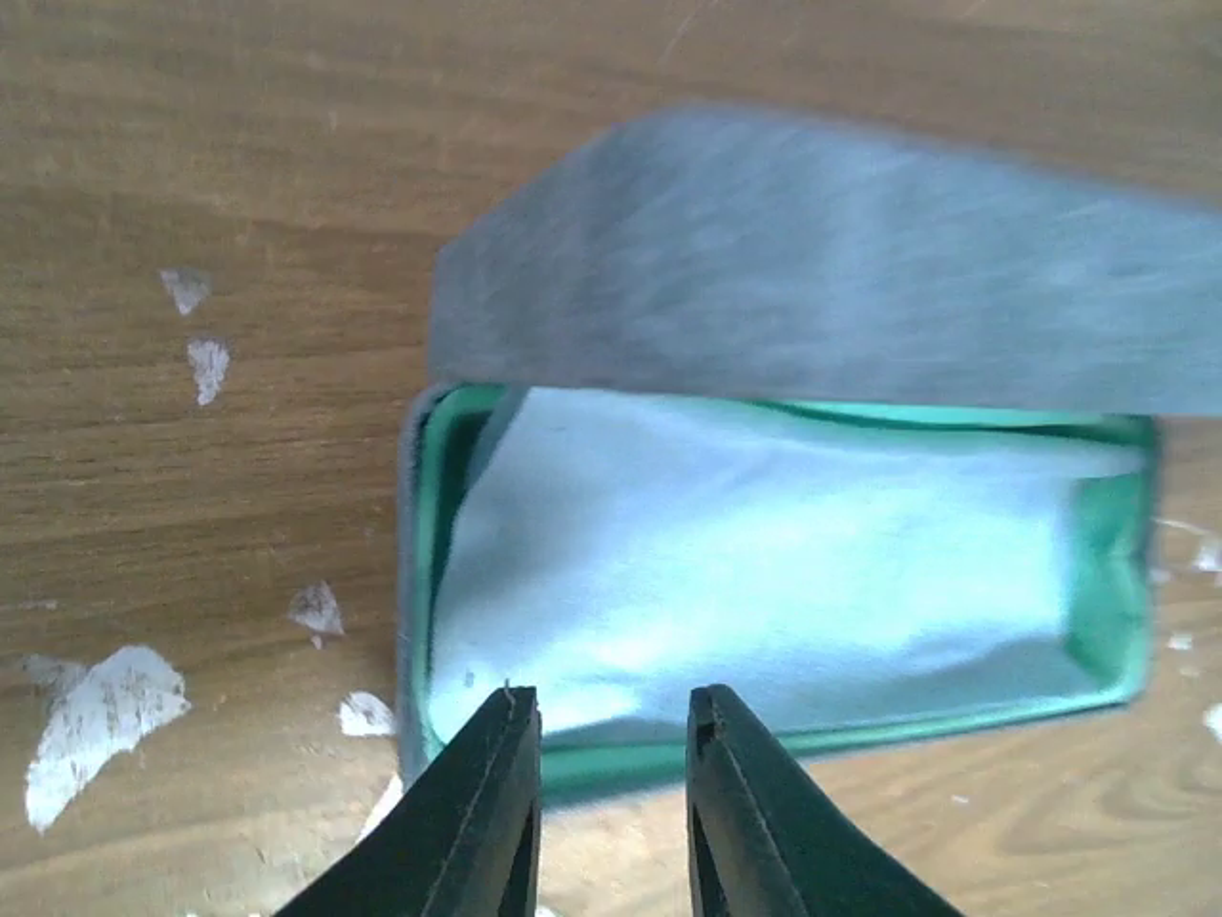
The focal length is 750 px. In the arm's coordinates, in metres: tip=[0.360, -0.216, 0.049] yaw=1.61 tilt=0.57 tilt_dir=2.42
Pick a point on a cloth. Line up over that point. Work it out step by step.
Cloth: pixel (655, 545)
Where the gripper would land: (540, 669)
Error right in the image ≈ 0.021 m
Error up in the image ≈ 0.019 m
Image right, in the arm's axes = (cos(yaw), sin(yaw)) = (cos(1.61), sin(1.61)) = (-0.039, 0.999)
Image up, in the arm's axes = (-sin(yaw), cos(yaw)) = (-0.999, -0.039)
Move = error right × image right + error up × image up = 0.021 × (-0.039, 0.999) + 0.019 × (-0.999, -0.039) = (-0.020, 0.020) m
Goal = tip + move = (0.360, -0.216) + (-0.020, 0.020) = (0.340, -0.196) m
Length of the move = √((-0.020)² + 0.020²) = 0.028 m
Lined up already (within 0.02 m)? 0.028 ≥ 0.02, so no
